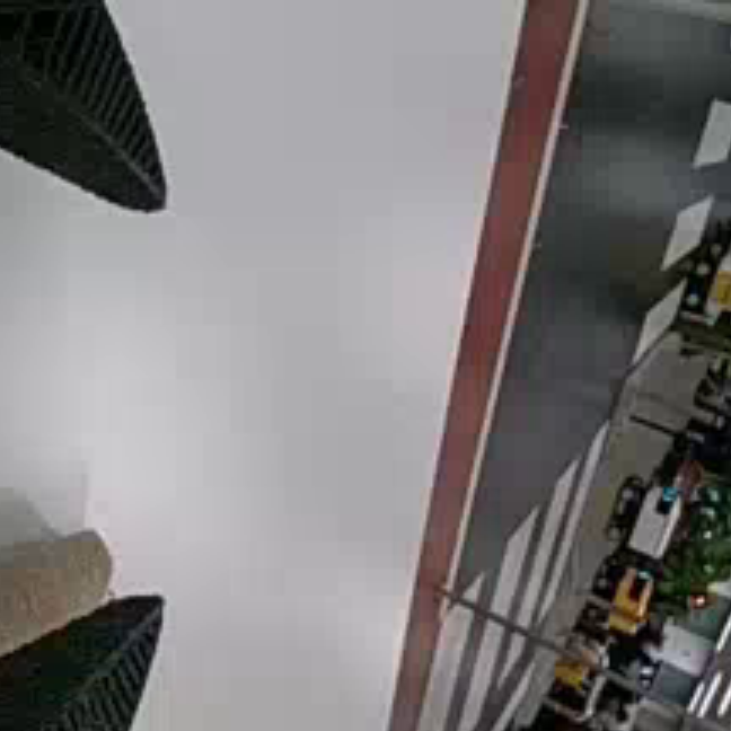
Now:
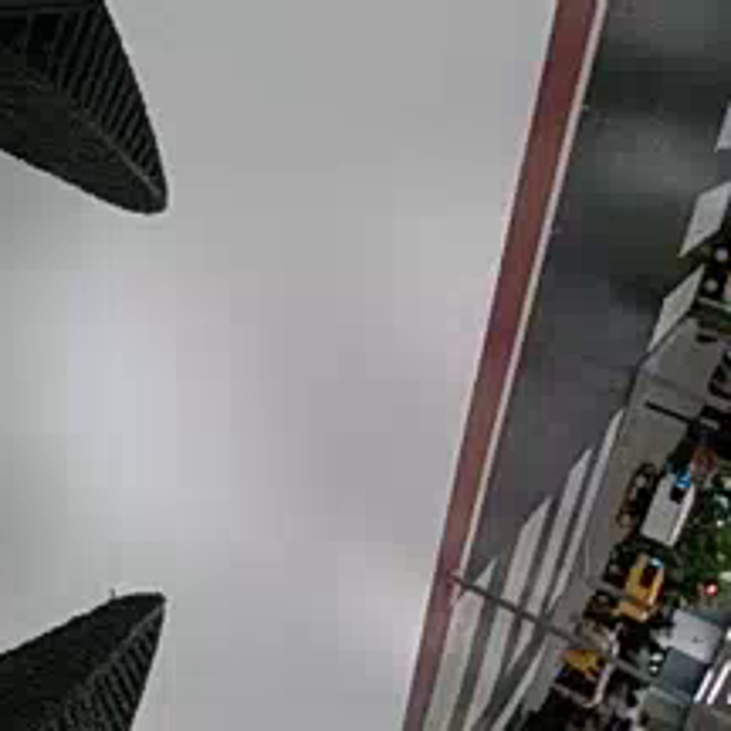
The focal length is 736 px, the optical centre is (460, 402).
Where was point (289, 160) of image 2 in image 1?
[281, 182]
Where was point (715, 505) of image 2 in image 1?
[702, 518]
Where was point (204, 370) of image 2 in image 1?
[208, 365]
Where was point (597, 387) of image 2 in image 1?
[582, 399]
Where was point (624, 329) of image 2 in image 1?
[607, 343]
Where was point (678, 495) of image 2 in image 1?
[665, 508]
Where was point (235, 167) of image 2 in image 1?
[235, 188]
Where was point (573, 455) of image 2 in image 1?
[559, 467]
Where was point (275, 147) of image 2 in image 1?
[269, 170]
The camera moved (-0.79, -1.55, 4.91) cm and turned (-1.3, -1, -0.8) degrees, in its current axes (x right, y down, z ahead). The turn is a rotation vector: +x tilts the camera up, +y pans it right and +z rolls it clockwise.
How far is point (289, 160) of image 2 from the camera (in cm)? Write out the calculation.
In image 1: (281, 182)
Lens distortion: small
Corrected for the turn = (281, 182) rotated by (1.3, 1, 0.8) degrees = (297, 162)
Parallax in x = 297 − 289 = 8 px, too small to triangulate
Depth by eye ≈ 32.7 cm
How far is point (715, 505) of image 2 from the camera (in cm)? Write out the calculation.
In image 1: (702, 518)
Lens distortion: small
Corrected for the turn = (702, 518) rotated by (1.3, 1, 0.8) degrees = (714, 505)
Parallax in x = 714 − 715 = -1 px, too small to triangulate
Depth by eye ≈ 962.0 cm
